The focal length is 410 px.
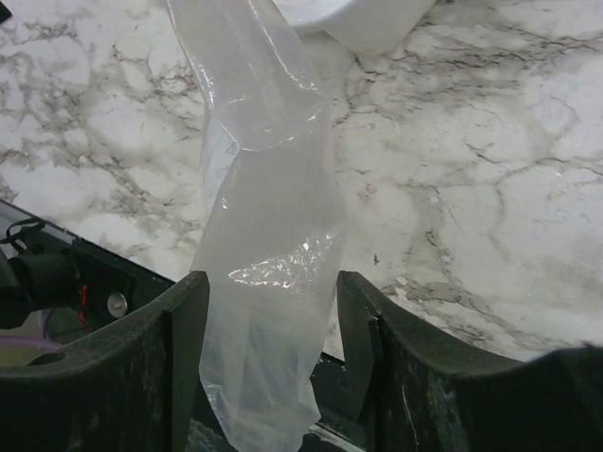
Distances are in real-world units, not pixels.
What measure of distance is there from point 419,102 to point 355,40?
0.233ft

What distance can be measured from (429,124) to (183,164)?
23.6 cm

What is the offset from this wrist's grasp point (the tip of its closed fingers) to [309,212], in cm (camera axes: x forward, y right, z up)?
(2.1, 1.3, 2.5)

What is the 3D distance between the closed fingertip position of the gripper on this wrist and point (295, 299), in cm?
1.4

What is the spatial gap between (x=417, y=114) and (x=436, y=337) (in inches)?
10.15

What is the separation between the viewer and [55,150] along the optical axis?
1.593ft

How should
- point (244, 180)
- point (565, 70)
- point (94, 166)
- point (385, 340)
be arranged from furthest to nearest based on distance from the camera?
point (94, 166) > point (565, 70) > point (244, 180) > point (385, 340)

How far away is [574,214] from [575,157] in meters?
0.038

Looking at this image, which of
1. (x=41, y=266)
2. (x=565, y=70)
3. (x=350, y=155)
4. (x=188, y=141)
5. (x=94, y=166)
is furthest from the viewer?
(x=94, y=166)

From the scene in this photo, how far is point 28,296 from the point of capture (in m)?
0.401

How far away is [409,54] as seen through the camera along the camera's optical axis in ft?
1.023

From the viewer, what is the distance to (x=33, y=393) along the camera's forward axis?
0.046 m

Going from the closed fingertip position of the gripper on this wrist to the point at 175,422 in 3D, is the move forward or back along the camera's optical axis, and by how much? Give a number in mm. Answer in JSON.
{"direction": "back", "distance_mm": 48}

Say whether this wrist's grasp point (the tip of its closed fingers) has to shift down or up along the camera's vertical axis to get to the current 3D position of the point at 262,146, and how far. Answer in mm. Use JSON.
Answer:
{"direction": "up", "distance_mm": 51}

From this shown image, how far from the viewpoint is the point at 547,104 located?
277 mm

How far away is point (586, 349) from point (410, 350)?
4.3cm

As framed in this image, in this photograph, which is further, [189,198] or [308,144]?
[189,198]

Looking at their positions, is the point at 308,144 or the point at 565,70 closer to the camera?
the point at 308,144

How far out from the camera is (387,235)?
1.071 ft

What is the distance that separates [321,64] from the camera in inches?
13.42

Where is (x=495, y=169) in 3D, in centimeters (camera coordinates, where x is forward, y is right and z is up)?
(29.2, 13.8, 4.1)

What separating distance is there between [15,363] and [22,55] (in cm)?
40.5

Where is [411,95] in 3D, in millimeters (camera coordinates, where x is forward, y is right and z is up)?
(313, 83, 99)

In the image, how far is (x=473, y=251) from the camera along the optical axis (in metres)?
0.301

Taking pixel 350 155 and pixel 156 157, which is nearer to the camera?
pixel 350 155

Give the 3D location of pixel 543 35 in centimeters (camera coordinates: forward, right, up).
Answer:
(27.6, 16.2, 12.8)

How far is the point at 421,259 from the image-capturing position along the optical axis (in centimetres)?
31.6
